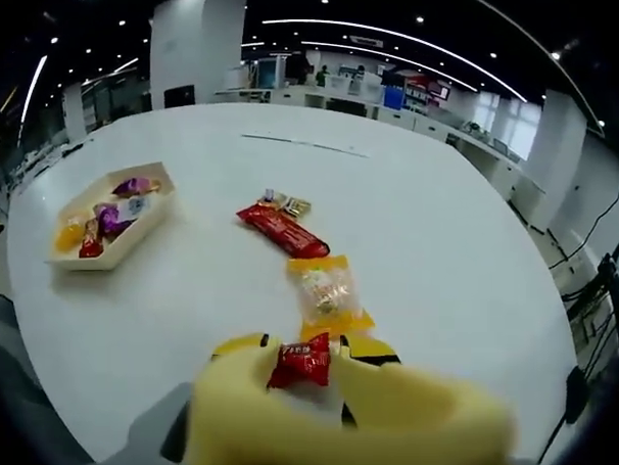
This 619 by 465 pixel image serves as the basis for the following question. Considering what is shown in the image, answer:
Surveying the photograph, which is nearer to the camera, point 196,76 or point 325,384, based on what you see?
point 325,384

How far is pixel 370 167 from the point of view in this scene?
1.255 ft

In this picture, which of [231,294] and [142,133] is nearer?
[231,294]

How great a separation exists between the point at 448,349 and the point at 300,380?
120 mm

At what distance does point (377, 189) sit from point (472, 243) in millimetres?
166

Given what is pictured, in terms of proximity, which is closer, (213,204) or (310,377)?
(310,377)

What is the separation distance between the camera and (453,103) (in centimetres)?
366.4

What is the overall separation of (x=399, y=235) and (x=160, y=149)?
1.683 feet

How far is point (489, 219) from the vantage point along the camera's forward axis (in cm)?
31.2

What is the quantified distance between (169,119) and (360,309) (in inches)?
40.24

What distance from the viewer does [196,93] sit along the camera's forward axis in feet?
6.782

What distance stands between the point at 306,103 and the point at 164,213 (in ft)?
7.722

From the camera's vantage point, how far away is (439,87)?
3303 millimetres

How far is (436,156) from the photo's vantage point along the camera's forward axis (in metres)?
0.572

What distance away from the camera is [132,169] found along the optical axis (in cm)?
23.6

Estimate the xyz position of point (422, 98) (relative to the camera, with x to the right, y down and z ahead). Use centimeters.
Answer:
(267.4, -317.7, 387.0)

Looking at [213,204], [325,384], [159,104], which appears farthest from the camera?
[159,104]

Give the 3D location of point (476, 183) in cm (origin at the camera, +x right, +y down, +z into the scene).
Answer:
(47.3, -14.2, 46.5)

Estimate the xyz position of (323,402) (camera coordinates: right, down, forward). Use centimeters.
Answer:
(0.9, 10.2, 10.1)

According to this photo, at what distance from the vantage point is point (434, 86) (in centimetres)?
336.3

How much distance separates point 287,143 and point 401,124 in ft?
6.437

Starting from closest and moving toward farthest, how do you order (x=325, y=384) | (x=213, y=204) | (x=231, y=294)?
1. (x=325, y=384)
2. (x=231, y=294)
3. (x=213, y=204)

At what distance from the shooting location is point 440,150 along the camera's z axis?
0.664 metres
